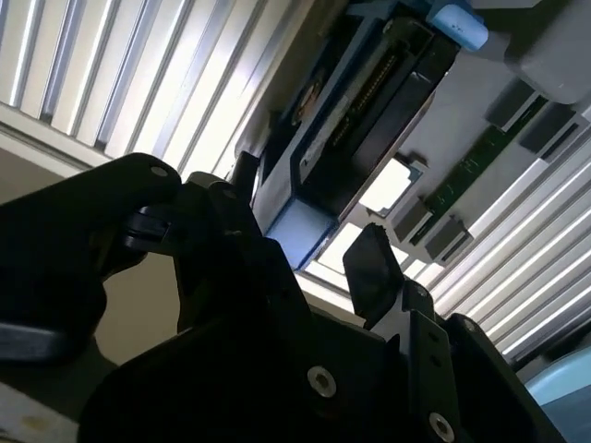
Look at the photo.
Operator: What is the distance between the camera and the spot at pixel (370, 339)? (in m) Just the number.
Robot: 0.087
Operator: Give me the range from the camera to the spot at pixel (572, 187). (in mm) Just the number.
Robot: 306
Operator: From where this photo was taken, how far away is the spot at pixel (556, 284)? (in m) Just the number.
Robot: 0.361
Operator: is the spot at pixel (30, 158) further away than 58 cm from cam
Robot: no
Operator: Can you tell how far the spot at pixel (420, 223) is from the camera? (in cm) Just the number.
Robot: 28.5
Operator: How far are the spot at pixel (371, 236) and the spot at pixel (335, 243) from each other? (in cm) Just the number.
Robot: 19.2
